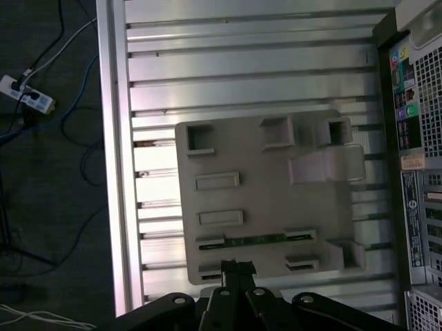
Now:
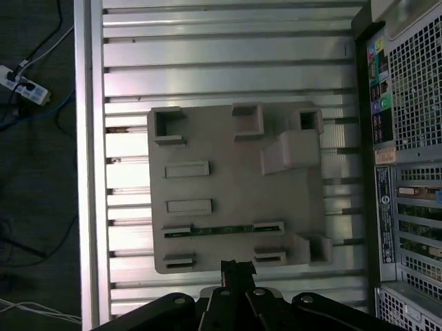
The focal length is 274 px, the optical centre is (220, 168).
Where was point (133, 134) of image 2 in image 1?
[161, 147]
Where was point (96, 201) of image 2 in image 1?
[126, 215]
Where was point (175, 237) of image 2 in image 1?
[209, 249]
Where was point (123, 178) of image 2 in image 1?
[152, 191]
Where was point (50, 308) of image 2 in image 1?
[62, 316]
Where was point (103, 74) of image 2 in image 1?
[129, 89]
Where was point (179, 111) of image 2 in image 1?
[209, 124]
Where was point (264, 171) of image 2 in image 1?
[292, 180]
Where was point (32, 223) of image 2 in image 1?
[41, 232]
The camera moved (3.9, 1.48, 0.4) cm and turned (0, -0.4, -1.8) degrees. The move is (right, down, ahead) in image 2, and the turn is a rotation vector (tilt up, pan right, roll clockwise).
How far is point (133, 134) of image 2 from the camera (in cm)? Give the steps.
In image 1: (161, 147)
Lens distortion: small
Without the rotation = (161, 147) rotated by (0, 0.4, 1.8) degrees = (164, 145)
Disparity in x = 164 - 133 = 31 px
Pixels from centre = 164 - 220 = -56 px
Depth = (focal length * move right - pixels from centre * move ahead) / disparity = (274 * 3.9 - (-56) * 0.4) / 31 = (1068.6 - (-22.4)) / 31 = 1091 / 31 = 35.2 cm
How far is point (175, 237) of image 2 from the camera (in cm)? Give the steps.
In image 1: (209, 249)
Lens distortion: small
Without the rotation = (209, 249) rotated by (0, 0.4, 1.8) degrees = (208, 249)
Disparity in x = 208 - 175 = 33 px
Pixels from centre = 208 - 220 = -12 px
Depth = (focal length * move right - pixels from centre * move ahead) / disparity = (274 * 3.9 - (-12) * 0.4) / 33 = (1068.6 - (-4.8)) / 33 = 1073.4 / 33 = 32.5 cm
